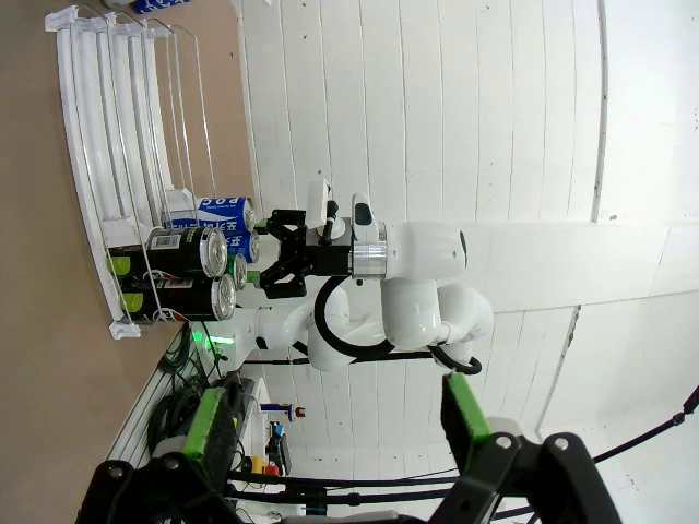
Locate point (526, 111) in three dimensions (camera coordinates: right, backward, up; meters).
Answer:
(0.942, -1.820, 0.810)

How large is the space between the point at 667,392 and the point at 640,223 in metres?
2.055

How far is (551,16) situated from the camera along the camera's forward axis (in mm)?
1596

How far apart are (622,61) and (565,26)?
0.437 meters

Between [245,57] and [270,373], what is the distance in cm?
191.2

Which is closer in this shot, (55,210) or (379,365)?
(55,210)

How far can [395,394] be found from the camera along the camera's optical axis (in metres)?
2.597

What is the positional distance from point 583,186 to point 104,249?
232.5 cm

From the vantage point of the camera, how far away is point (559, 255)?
2.110 meters

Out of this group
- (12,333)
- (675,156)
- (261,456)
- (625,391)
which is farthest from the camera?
(625,391)

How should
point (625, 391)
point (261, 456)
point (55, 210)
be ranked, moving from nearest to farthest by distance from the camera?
point (55, 210) < point (261, 456) < point (625, 391)

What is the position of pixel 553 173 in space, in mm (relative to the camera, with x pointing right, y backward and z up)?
(1140, -1946, 517)

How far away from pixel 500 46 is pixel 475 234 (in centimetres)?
101.8

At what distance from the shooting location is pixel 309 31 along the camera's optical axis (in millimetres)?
1669

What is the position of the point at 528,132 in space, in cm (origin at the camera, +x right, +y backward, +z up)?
(95.6, -186.3, 70.8)

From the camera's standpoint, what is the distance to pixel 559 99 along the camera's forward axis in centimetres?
178.7

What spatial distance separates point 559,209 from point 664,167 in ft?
2.957

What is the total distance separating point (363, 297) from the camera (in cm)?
220.5

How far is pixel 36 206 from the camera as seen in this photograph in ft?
0.947

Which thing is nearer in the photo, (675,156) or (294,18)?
(294,18)

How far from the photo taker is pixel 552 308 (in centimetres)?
227.8

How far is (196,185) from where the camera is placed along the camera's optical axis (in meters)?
0.684

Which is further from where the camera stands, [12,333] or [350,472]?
[350,472]
